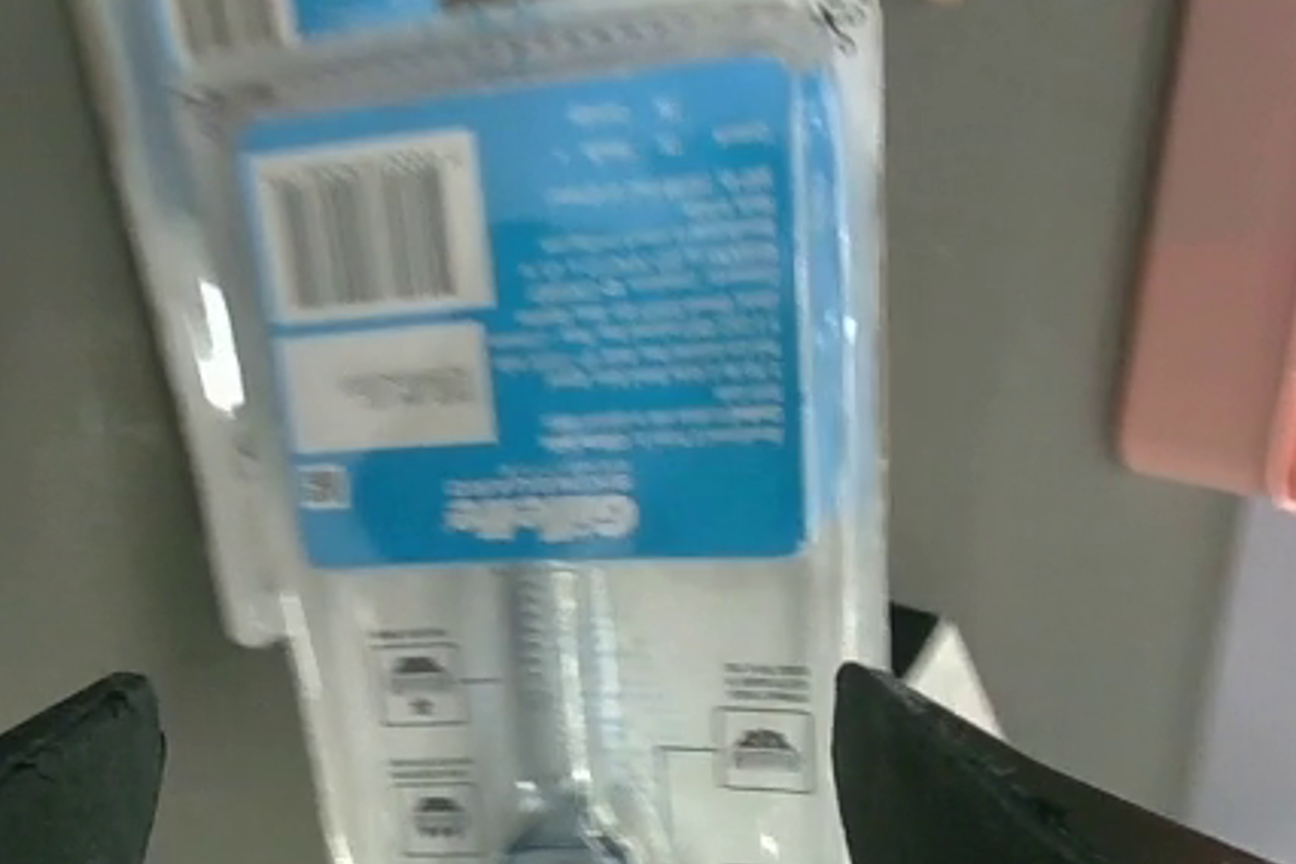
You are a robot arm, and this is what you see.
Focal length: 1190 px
the on-screen vertical direction for getting the white label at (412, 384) to the blister pack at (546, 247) is up
To sit at the horizontal centre of the frame, the white label should move right.
